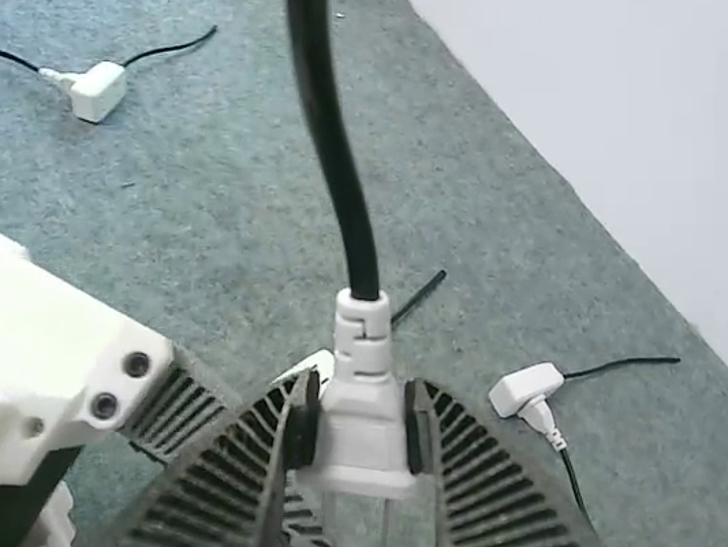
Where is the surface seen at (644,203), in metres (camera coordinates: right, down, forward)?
(0.252, -0.063, 0.543)

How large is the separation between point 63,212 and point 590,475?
0.417m

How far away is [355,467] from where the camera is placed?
0.417ft

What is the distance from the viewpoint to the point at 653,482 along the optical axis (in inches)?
17.22

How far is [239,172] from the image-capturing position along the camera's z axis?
50.9 cm

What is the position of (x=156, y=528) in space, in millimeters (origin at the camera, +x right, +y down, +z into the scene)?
(-27, 33, 82)

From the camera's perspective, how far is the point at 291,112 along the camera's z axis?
0.561 metres

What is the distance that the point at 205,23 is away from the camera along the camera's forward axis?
602 mm

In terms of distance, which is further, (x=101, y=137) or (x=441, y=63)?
(x=441, y=63)

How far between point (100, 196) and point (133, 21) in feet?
0.687

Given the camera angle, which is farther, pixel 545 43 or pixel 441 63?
pixel 441 63

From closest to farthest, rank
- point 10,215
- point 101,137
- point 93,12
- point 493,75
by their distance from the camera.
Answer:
point 10,215 < point 101,137 < point 93,12 < point 493,75

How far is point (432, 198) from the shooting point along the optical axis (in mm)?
542

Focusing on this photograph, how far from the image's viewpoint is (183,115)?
529 mm

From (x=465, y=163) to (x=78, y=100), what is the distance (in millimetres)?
328

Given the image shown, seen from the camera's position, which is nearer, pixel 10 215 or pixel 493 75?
pixel 10 215

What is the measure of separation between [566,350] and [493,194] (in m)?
0.162

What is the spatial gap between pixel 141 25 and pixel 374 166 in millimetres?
253

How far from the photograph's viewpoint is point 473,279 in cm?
50.3

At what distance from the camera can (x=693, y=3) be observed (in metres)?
0.461

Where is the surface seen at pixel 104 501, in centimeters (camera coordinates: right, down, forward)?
(-14.4, 12.7, 35.5)

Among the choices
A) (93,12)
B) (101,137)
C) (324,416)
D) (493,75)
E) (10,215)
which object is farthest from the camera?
(493,75)

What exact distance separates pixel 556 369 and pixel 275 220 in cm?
24.2
